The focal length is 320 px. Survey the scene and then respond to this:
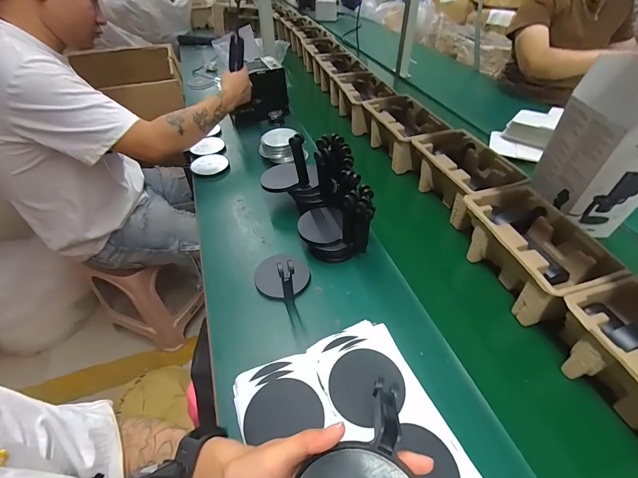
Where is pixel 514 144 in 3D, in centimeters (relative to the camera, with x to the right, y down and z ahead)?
(58.1, -28.2, 94.2)

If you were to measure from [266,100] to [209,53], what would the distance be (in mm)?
986

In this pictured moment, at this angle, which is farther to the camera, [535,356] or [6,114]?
[6,114]

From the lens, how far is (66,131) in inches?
26.31

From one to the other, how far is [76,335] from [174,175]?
84.2cm

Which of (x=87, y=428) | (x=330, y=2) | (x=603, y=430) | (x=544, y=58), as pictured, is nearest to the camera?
(x=87, y=428)

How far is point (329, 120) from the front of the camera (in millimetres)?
1138

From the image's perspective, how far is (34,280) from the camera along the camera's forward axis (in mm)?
1064

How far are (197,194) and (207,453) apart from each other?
67.8 cm

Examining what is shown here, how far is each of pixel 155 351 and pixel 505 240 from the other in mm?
1287

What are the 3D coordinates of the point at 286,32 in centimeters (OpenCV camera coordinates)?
(-16.7, -107.4, 164.9)

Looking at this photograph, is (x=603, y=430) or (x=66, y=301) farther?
(x=66, y=301)

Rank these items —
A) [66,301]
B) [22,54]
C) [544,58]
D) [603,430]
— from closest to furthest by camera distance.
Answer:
1. [603,430]
2. [22,54]
3. [544,58]
4. [66,301]

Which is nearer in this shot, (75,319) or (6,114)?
(6,114)

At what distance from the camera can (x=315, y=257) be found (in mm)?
605

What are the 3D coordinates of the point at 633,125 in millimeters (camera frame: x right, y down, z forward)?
(493, -178, 496)

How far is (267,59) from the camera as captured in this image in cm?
100.2

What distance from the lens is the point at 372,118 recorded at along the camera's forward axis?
85.2cm

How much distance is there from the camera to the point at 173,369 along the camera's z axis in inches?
44.83

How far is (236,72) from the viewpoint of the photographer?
2.833ft

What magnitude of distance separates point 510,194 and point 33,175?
1.048 meters

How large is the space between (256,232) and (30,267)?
0.970 meters

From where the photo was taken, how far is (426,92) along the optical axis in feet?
4.671
